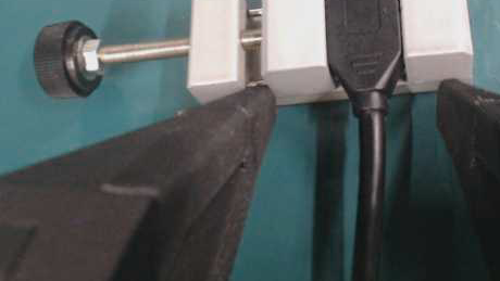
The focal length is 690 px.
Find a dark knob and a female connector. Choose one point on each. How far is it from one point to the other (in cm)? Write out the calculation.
Dark knob: pixel (64, 59), depth ~ 16.4 cm
Female connector: pixel (364, 29), depth ~ 14.9 cm
Difference in the image plane ~ 7.1 cm
Depth difference = 16.4 - 14.9 = 1.5 cm
Straight-line distance = sqrt(difference in the image plane**2 + depth difference**2) = sqrt(7.1**2 + 1.5**2) = 7.3 cm
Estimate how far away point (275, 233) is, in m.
0.162
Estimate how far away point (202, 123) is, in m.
0.126
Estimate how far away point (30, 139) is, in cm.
18.0
